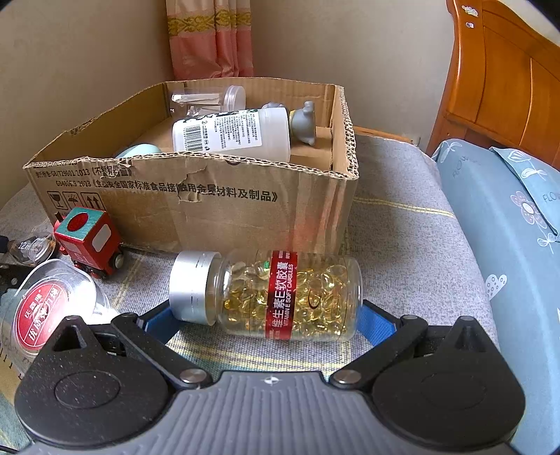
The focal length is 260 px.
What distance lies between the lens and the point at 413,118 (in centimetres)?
83.4

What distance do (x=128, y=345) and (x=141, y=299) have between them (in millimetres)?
87

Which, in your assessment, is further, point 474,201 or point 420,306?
point 474,201

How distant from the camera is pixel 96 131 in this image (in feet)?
0.68

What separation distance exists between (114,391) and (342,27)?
102.5 centimetres

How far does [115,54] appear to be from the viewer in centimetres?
39.4

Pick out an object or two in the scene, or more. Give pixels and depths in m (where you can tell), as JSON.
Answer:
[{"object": "wooden headboard", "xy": [508, 88]}, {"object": "blue pillow", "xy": [508, 217]}, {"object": "white bottle", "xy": [231, 135], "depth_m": 0.163}, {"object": "box", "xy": [210, 210], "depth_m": 0.131}]

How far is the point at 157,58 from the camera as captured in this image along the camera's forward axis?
54.7 cm

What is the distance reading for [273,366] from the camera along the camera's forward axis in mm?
125

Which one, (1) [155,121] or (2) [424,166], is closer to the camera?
(2) [424,166]

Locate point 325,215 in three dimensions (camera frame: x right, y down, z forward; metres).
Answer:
(0.026, -0.012, 0.120)

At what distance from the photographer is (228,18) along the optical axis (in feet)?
1.55

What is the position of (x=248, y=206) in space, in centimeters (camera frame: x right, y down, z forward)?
(-1.1, -1.6, 12.5)

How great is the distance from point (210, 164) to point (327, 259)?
7.2 cm

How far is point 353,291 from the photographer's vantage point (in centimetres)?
10.8

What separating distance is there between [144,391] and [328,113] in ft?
1.10

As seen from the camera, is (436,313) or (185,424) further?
(436,313)

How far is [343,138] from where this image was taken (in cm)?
15.0
